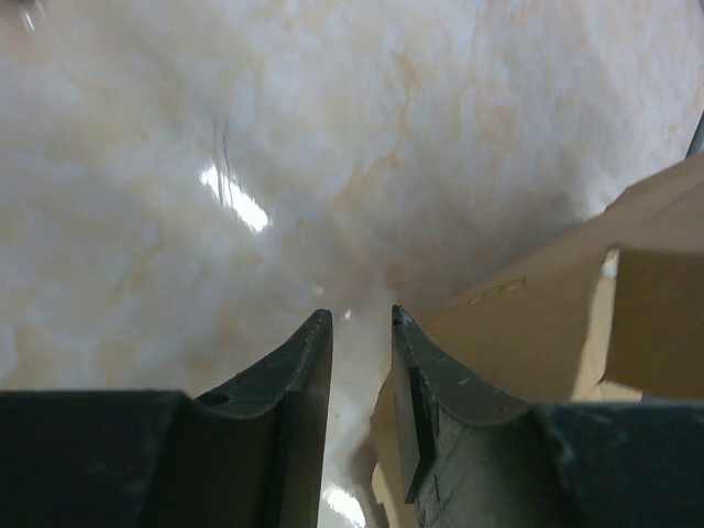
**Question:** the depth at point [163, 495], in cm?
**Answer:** About 3.4 cm

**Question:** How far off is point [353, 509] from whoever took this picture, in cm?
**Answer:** About 20.6 cm

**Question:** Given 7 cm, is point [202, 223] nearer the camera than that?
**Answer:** No

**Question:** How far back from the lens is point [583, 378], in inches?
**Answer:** About 4.4 in

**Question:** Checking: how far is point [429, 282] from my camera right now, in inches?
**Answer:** About 9.3 in

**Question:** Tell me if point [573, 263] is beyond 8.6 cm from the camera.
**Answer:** Yes

